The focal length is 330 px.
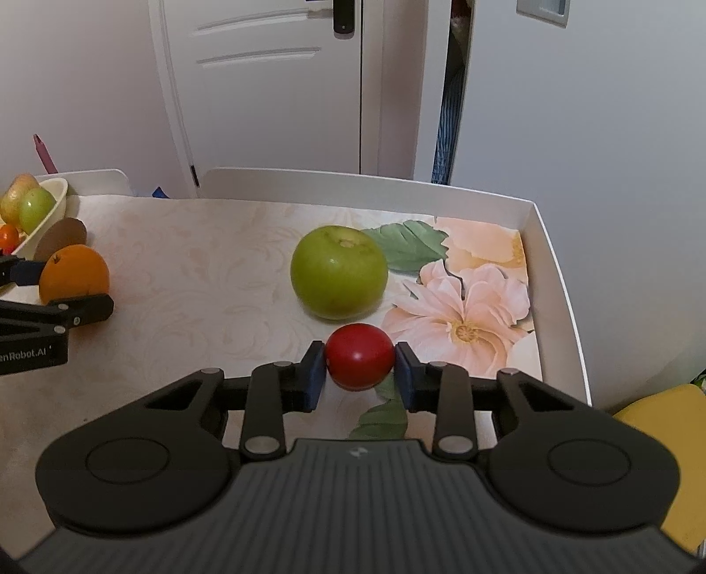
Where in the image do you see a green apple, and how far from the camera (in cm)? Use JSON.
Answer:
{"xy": [339, 272], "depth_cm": 16.4}

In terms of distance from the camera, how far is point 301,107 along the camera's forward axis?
105.0cm

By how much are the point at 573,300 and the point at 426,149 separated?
0.991 ft

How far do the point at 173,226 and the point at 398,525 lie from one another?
0.287 metres

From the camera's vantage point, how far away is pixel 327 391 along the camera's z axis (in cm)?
16.2

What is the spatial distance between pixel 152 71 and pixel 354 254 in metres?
1.376

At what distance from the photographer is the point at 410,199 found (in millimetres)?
243

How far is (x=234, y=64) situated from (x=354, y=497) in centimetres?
128.6

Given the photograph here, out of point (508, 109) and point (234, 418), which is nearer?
point (234, 418)

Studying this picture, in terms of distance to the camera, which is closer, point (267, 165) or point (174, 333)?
point (174, 333)

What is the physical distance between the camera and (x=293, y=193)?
258mm

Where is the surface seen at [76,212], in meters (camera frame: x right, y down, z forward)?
(-0.337, -0.075, 0.283)

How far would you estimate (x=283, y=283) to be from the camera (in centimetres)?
21.3

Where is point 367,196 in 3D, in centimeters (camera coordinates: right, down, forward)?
(0.8, -6.0, 24.8)

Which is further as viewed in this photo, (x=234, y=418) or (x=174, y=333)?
(x=174, y=333)

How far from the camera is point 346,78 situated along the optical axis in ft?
3.114

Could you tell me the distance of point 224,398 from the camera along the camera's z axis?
0.086 meters

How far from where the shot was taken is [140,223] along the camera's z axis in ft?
0.858

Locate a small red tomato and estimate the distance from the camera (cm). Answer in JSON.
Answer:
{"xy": [360, 356], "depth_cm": 13.0}
